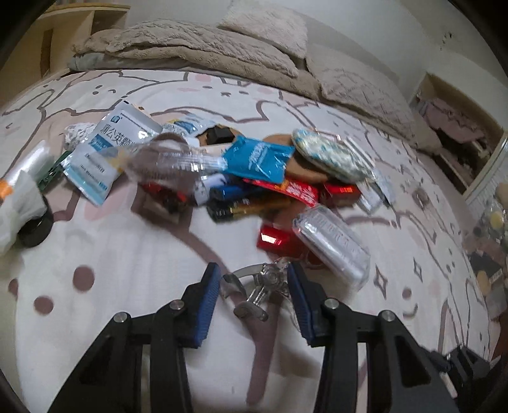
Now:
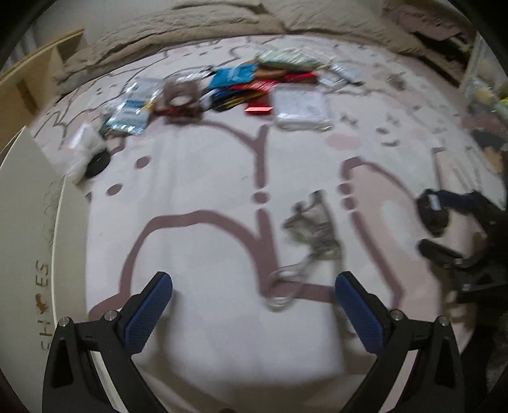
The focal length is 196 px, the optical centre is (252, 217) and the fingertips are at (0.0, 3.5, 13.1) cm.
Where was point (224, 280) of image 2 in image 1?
out of view
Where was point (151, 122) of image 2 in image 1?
[117, 189]
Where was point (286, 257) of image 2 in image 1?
out of view
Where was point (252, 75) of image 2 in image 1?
[282, 168]
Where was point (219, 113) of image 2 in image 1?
[217, 224]
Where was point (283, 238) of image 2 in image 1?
out of view
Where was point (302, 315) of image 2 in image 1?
out of view
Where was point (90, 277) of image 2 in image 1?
out of view
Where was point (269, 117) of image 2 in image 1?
[289, 259]
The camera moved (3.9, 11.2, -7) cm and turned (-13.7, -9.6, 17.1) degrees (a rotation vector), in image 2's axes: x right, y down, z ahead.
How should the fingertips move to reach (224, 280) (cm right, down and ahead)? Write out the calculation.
Match in image 1: out of view, so can't triangulate
Depth by eye ≈ 13.0 cm
Right of the camera = (x - centre x) · depth / focal length = (224 - 252) · 13.0 / 196 = -1.9 cm
Down from the camera = (y - centre y) · depth / focal length = (280 - 217) · 13.0 / 196 = 4.2 cm
Offset = (right, down, depth) - fingertips = (-1.9, 4.2, 13.0) - (0.0, 3.5, 13.1) = (-1.9, 0.7, -0.1) cm
Between the fingers? yes
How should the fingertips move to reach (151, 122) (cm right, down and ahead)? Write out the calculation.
Match in image 1: (117, 189)
Lens distortion: too large to triangulate
Depth by eye ≈ 23.5 cm
Right of the camera ≈ -14.7 cm
Down from the camera ≈ -14.0 cm
Offset = (right, down, depth) - fingertips = (-14.7, -14.0, 23.5) - (0.0, 3.5, 13.1) = (-14.7, -17.5, 10.4) cm
Between the fingers? no
